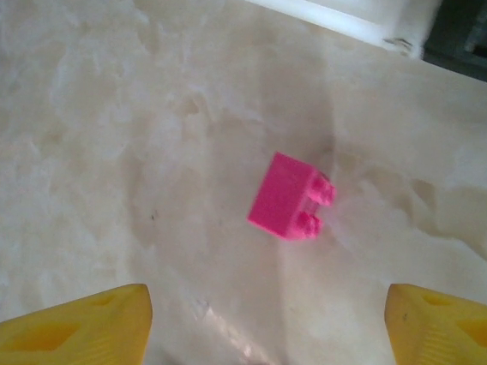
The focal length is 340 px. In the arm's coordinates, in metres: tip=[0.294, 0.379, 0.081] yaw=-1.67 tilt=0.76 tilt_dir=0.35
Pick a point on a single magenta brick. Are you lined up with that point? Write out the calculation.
Single magenta brick: at (291, 197)
Where the gripper would land, going straight down: (324, 280)
Offset right in the image ~ -0.004 m
Offset up in the image ~ 0.035 m
Image right, in the arm's axes = (cos(yaw), sin(yaw)) = (cos(-1.67), sin(-1.67)) = (-0.099, -0.995)
Image up, in the arm's axes = (-sin(yaw), cos(yaw)) = (0.995, -0.099)
Move = offset right * image right + offset up * image up = -0.004 * (-0.099, -0.995) + 0.035 * (0.995, -0.099) = (0.035, 0.001) m
Target = tip + move = (0.294, 0.379) + (0.035, 0.001) = (0.329, 0.380) m
Distance to move = sqrt(0.035**2 + 0.001**2) = 0.035 m
Lined up (within 0.02 m)? 0.035 >= 0.02, so no
